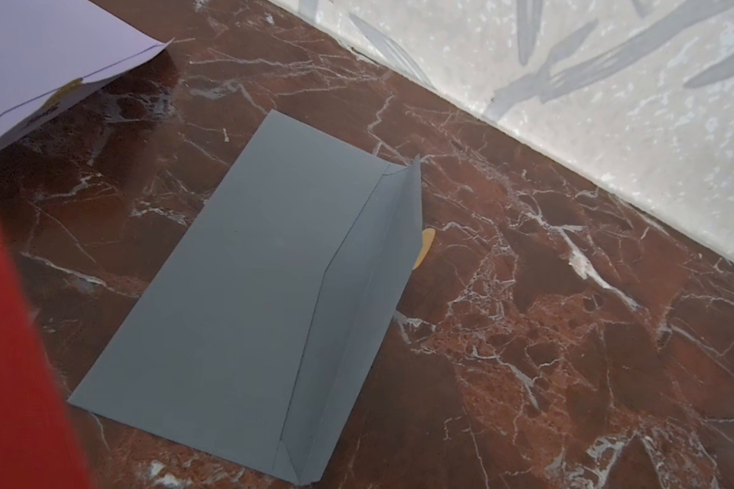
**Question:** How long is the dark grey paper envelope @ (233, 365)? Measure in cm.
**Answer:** 21.5cm

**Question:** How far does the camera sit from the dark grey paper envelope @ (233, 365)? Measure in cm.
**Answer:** 21.9cm

